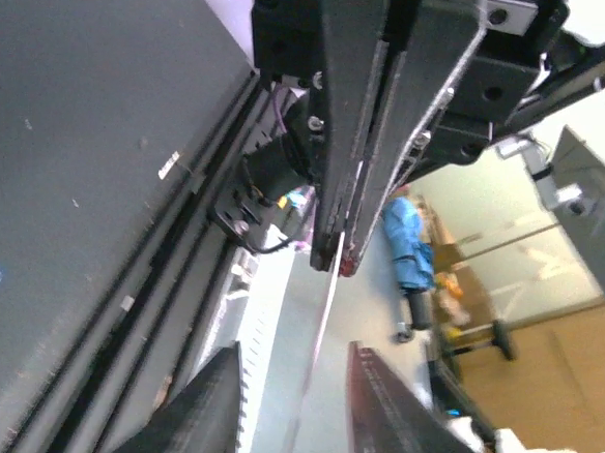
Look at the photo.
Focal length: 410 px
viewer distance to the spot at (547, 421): 286.5 cm
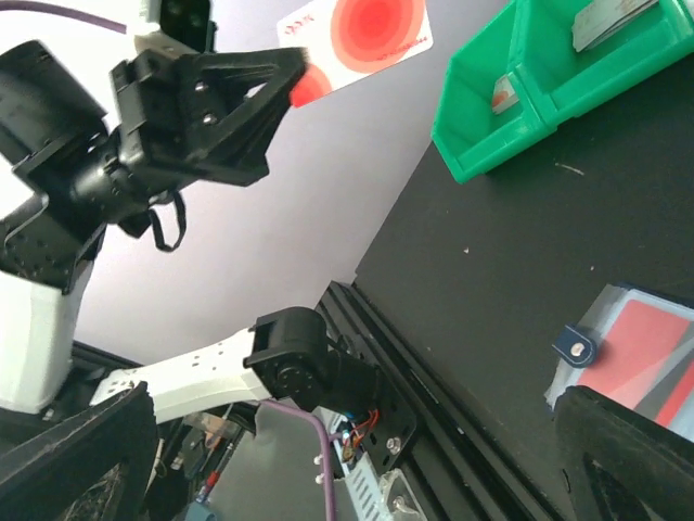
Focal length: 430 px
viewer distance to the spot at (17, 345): 38.1 cm
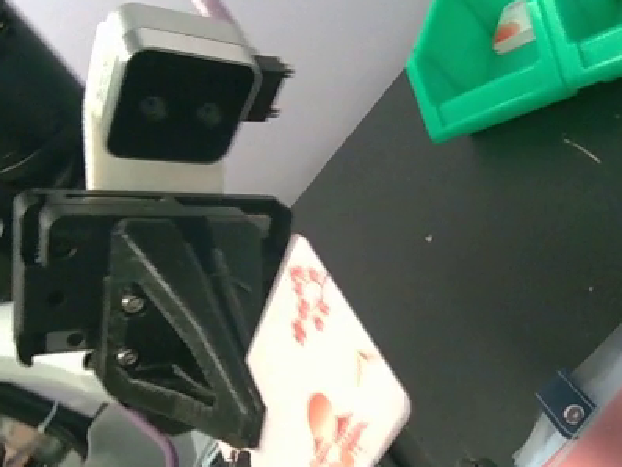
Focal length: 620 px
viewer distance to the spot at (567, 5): 41.3 cm
